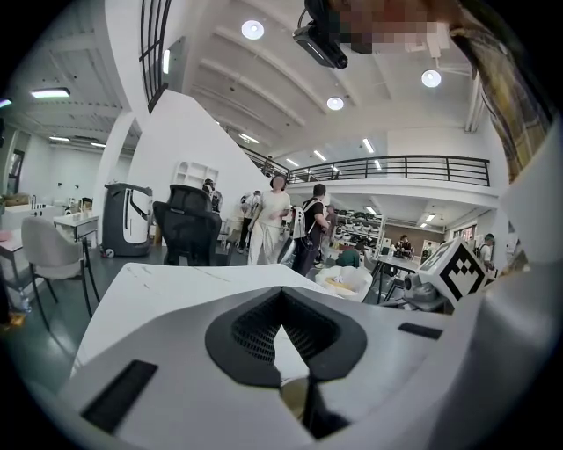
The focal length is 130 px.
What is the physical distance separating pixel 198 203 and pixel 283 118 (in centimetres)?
626.8

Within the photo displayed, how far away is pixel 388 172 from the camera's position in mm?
3052

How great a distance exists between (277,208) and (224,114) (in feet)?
20.39

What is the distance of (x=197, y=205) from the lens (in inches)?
29.16

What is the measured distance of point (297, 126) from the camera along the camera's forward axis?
5.34m

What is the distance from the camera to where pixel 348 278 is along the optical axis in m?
1.77

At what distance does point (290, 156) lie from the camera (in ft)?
20.71

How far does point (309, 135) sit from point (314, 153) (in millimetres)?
854

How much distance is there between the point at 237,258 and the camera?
258.4cm

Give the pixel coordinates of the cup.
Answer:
(295, 397)

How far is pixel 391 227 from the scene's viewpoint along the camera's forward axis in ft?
17.85

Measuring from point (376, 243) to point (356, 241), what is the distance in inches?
25.08

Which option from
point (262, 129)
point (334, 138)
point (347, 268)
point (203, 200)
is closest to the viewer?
point (203, 200)

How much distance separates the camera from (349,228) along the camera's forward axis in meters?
3.95

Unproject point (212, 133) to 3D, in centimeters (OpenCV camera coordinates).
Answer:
(-161.9, -221.2, 264.1)

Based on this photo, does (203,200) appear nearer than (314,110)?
Yes

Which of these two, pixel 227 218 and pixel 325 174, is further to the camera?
pixel 325 174

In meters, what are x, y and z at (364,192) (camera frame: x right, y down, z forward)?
(2.505, -0.926, 3.465)
